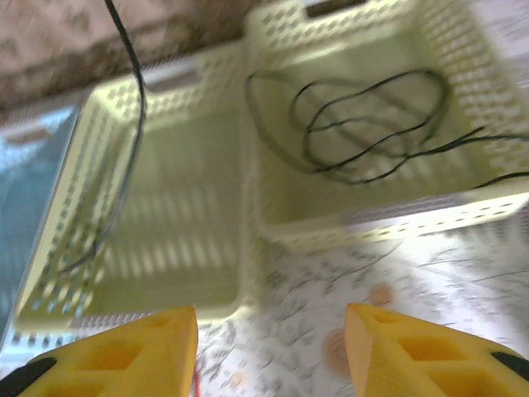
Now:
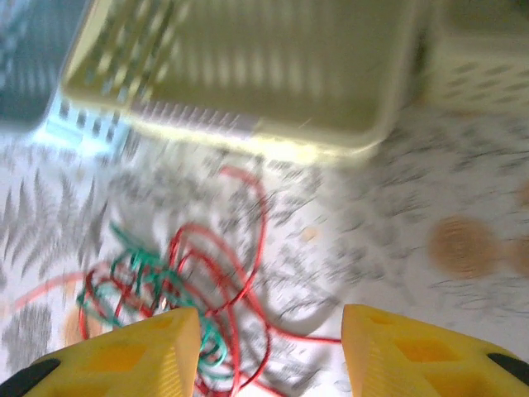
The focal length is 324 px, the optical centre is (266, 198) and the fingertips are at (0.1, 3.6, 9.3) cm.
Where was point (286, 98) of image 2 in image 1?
[197, 271]
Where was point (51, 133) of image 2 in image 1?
[4, 362]
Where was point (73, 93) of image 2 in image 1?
[23, 322]
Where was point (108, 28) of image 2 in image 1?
[50, 262]
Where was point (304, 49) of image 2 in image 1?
[202, 231]
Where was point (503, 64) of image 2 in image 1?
[315, 235]
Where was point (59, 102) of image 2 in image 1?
[11, 333]
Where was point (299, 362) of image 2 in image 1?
out of view
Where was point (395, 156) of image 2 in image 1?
[283, 295]
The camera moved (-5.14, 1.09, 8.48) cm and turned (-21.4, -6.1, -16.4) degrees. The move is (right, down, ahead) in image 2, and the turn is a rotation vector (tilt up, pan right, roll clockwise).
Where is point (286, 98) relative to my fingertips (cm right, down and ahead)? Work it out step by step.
In image 1: (197, 271)
Lens distortion: small
Without the rotation = (197, 271) rotated by (21.4, 6.1, 16.4) degrees = (232, 133)
Disparity in x = 232 − 286 = -54 px
Pixels from centre = 232 − 266 = -34 px
Depth = (focal length × move right − pixels from centre × move ahead) / disparity = (324 × (-5.14) − (-34) × 8.48) / (-54) = (-1665.36 − (-288.32)) / (-54) = -1377.04 / (-54) = 25.5 cm
Right of the camera = (x − centre x) × depth / focal length = (286 − 266) × 25.5 / 324 = 1.6 cm
Down from the camera = (y − centre y) × depth / focal length = (98 − 198) × 25.5 / 324 = -7.9 cm
From the fingertips = (right, down, depth) − fingertips = (1.6, -7.9, 25.5) − (0.1, 3.6, 9.3) = (1.5, -11.5, 16.2) cm
Between the fingers? no
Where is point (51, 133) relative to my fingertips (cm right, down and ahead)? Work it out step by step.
In image 1: (4, 362)
Lens distortion: too large to triangulate
Depth ≈ 21.9 cm
Right of the camera ≈ -14.8 cm
Down from the camera ≈ -4.4 cm
From the fingertips = (right, down, depth) − fingertips = (-14.8, -4.4, 21.9) − (0.1, 3.6, 9.3) = (-14.9, -8.0, 12.6) cm
Between the fingers? no
